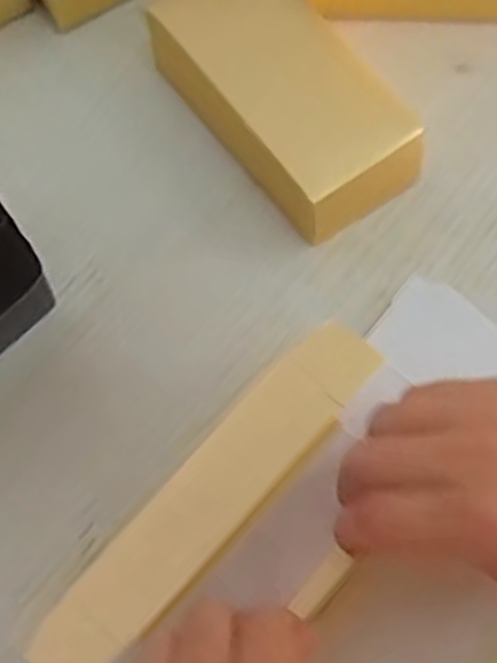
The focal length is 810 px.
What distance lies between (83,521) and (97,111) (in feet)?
0.594

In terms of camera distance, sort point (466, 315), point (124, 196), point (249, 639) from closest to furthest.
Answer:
point (249, 639)
point (466, 315)
point (124, 196)

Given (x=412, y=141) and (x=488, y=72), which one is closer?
(x=412, y=141)

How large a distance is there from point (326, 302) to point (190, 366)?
0.060 m

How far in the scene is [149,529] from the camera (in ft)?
0.865

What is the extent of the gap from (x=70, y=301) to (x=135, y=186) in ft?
0.190

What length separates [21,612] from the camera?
0.932 feet

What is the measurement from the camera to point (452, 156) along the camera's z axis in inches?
14.07

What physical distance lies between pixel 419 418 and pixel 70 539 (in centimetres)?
13.7

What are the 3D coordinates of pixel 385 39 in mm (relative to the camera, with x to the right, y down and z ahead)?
(59, -119, 372)

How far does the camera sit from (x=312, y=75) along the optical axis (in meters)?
0.337

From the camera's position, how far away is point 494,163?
356 millimetres

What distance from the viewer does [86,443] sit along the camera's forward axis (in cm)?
31.2

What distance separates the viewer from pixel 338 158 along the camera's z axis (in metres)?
0.323

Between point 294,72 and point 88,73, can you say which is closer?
point 294,72

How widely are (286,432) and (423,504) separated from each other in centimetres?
6.1

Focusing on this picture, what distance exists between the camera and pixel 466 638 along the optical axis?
0.271 meters

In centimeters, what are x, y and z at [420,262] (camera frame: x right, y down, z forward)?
(7.0, -2.6, 33.7)

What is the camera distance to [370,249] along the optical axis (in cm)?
34.1

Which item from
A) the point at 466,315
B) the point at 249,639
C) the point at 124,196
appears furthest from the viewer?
the point at 124,196

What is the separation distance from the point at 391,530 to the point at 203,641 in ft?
0.218

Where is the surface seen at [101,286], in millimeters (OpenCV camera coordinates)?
(-59, -16, 340)

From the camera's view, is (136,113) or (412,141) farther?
(136,113)
